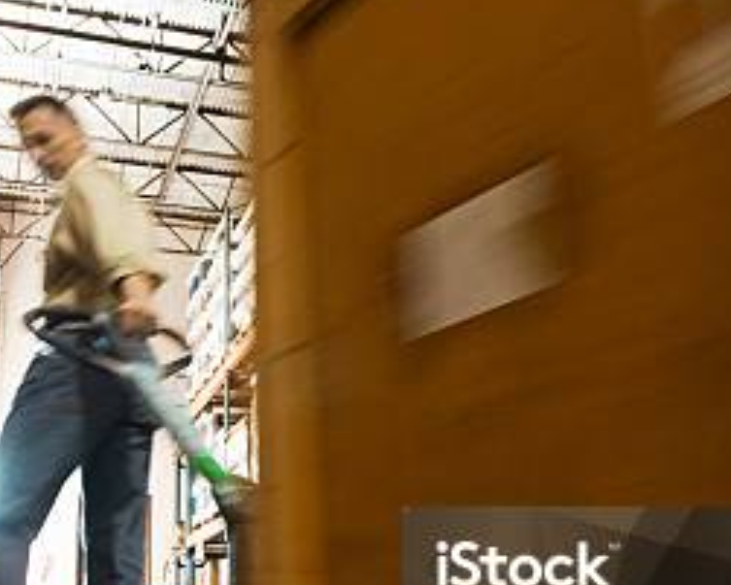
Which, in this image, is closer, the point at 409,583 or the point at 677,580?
the point at 677,580

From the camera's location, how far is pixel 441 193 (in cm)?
101

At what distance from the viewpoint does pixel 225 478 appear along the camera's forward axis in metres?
2.03

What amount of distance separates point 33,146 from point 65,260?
430 millimetres

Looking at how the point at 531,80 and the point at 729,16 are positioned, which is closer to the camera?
the point at 729,16

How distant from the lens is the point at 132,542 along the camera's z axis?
2.39 metres

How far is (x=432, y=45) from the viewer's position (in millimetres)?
1053

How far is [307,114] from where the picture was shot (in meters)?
1.22

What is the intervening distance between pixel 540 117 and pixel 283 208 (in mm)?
375

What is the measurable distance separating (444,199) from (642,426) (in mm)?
334

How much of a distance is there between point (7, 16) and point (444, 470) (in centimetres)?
1084

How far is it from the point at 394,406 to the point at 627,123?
369 mm

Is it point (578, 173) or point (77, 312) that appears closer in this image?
point (578, 173)

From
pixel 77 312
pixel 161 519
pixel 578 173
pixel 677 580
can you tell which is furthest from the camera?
pixel 161 519

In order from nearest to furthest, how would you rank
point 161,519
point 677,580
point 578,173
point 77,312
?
point 677,580 → point 578,173 → point 77,312 → point 161,519

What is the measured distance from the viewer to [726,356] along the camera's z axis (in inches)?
29.1

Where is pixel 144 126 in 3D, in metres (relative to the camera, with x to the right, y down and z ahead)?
(-3.20, -2.37, 13.11)

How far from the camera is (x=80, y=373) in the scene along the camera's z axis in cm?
241

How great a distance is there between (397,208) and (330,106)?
21cm

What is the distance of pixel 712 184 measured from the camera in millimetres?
770

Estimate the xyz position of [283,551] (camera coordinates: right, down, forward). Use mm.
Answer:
(-97, 303, 1057)

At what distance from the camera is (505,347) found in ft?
2.98

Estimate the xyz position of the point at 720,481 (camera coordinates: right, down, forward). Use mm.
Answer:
(262, 144, 728)
